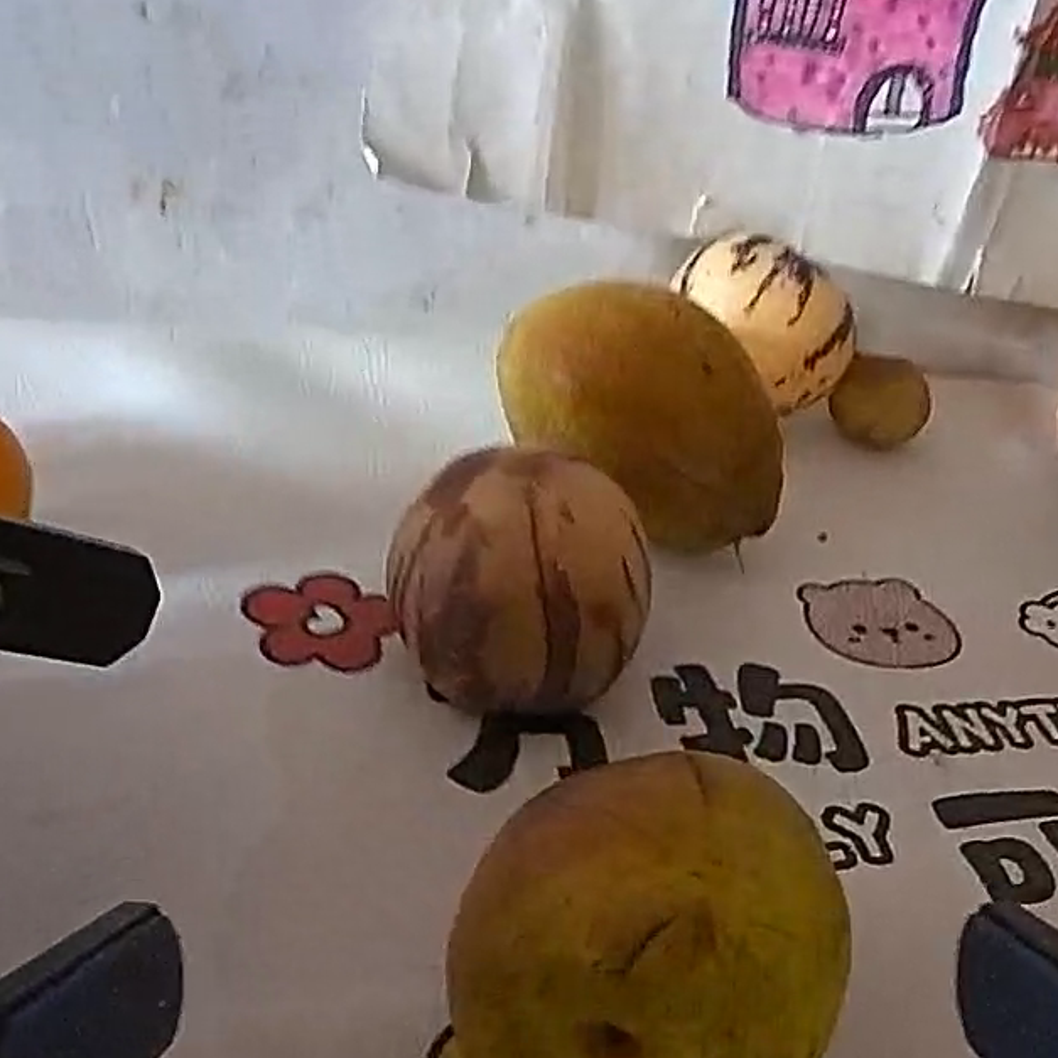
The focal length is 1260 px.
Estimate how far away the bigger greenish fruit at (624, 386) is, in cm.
28.0
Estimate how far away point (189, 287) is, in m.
0.33
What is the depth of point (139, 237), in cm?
32.0
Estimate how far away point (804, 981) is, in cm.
14.1
